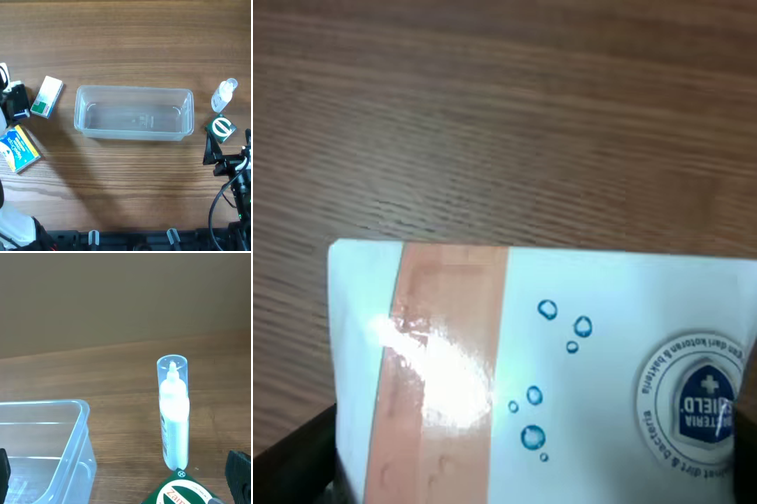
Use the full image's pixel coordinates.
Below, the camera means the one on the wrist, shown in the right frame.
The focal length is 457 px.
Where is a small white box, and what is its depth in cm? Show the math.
Location: (550, 366)
Opposite edges: (334, 371), (743, 371)
Span in pixels = 743 − 334 = 409 px
Actual span ≈ 6.8 cm
Distance from the camera = focal length × actual span / span in pixels = 457 × 6.8 / 409 = 7.6 cm
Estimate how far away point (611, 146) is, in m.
0.135
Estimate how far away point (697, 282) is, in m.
0.075
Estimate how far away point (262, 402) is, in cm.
12.6
